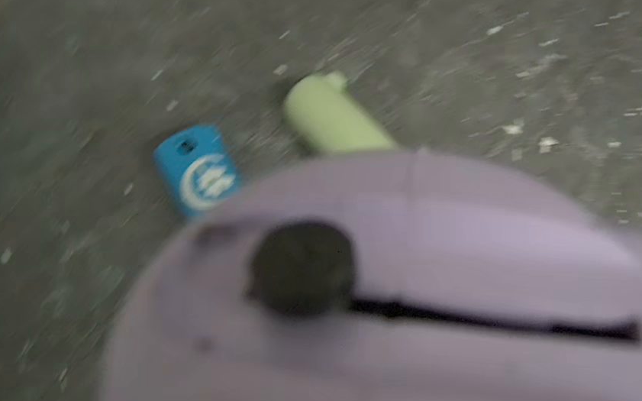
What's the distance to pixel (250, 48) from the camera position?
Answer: Around 36.6 centimetres.
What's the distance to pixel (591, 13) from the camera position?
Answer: Around 35.8 centimetres.
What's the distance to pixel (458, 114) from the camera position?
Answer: Around 33.5 centimetres.
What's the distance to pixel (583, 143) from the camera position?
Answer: Around 31.9 centimetres.
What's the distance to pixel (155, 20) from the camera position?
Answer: Around 38.1 centimetres.
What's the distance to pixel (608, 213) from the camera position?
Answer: Around 30.0 centimetres.
